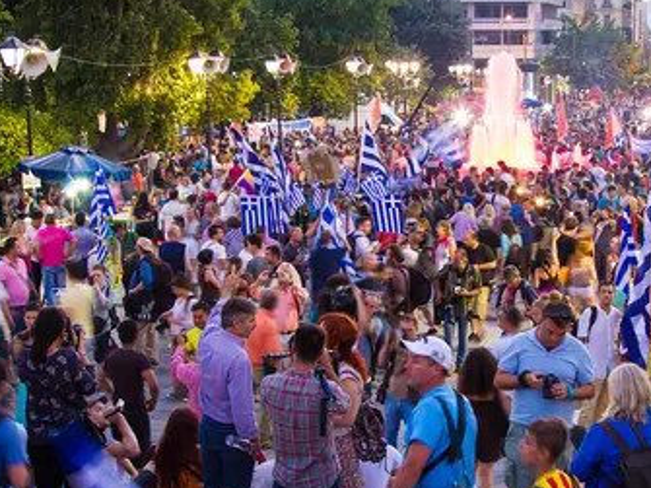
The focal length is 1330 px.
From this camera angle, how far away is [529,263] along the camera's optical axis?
18.1 metres

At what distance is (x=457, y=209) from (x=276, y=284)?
11.7 m

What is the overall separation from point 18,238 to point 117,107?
52.1 feet

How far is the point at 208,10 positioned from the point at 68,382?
25779 millimetres

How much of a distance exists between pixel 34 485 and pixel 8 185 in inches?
992

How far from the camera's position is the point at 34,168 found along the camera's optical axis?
73.9 feet

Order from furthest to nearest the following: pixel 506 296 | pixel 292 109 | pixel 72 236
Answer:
pixel 292 109
pixel 72 236
pixel 506 296

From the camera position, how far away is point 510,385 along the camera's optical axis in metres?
7.73

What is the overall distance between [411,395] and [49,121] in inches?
853

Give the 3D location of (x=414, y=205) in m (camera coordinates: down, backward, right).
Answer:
(-0.59, -20.04, 1.35)

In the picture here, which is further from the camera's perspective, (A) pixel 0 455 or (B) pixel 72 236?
(B) pixel 72 236

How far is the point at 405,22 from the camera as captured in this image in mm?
77071

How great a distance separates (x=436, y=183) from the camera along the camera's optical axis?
1106 inches

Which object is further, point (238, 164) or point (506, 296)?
point (238, 164)

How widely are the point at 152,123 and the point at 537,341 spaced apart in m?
25.5

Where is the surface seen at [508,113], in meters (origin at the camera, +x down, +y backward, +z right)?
(-4.19, -42.58, 5.88)

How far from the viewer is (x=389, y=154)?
36545 mm

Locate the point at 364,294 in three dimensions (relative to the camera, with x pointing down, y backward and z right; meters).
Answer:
(0.45, -11.92, 0.35)

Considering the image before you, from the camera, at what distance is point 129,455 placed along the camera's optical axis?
7.70 metres

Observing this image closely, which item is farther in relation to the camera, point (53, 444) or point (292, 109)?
point (292, 109)

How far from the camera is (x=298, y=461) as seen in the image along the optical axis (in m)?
6.81

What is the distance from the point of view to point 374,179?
17493mm

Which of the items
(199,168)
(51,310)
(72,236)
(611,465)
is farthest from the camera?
(199,168)
